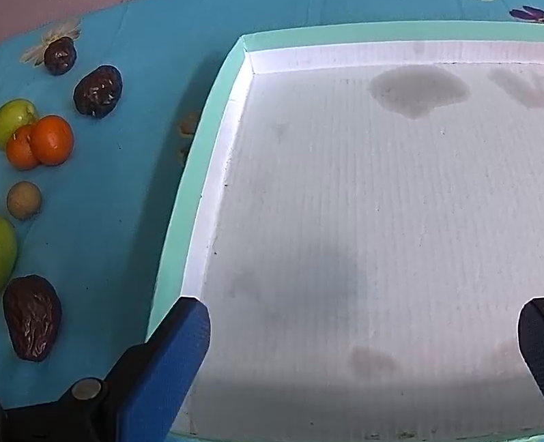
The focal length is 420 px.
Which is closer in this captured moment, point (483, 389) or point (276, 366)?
point (483, 389)

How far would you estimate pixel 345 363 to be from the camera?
162mm

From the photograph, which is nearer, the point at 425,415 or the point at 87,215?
the point at 425,415

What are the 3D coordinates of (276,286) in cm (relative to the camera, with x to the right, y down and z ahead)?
(0.1, 3.0, 18.8)

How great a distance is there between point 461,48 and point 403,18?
0.231ft

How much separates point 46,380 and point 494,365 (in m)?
0.215

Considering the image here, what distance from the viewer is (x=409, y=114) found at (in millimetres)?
226

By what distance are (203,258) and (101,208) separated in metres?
0.088

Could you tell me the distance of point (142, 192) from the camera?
24.5cm

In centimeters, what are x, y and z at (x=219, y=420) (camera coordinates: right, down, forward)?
(-2.5, 8.3, 16.1)

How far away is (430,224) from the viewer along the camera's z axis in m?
0.185

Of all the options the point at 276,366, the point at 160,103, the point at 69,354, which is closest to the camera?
the point at 276,366

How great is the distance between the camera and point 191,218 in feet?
0.623

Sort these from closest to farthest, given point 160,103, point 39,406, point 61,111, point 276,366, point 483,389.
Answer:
1. point 39,406
2. point 483,389
3. point 276,366
4. point 160,103
5. point 61,111

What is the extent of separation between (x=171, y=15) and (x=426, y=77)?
25.8cm

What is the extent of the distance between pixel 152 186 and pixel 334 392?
0.514 feet

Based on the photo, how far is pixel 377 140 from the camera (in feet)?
0.724

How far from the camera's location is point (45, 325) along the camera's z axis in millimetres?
193

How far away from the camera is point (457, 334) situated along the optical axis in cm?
15.5

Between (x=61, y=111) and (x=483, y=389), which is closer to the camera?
(x=483, y=389)

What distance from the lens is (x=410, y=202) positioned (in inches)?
7.64

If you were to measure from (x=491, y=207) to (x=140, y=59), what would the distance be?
0.299 metres

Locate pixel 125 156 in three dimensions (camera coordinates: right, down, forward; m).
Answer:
(-0.100, -0.041, 0.268)
